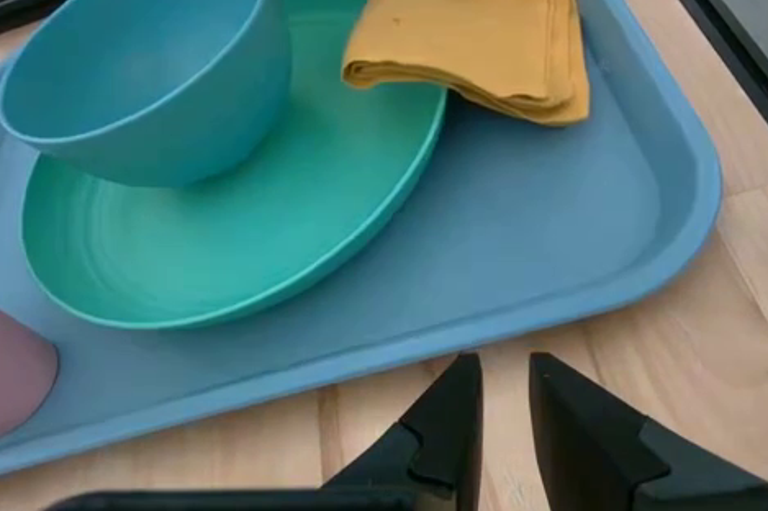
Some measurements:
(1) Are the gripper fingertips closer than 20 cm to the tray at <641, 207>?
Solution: yes
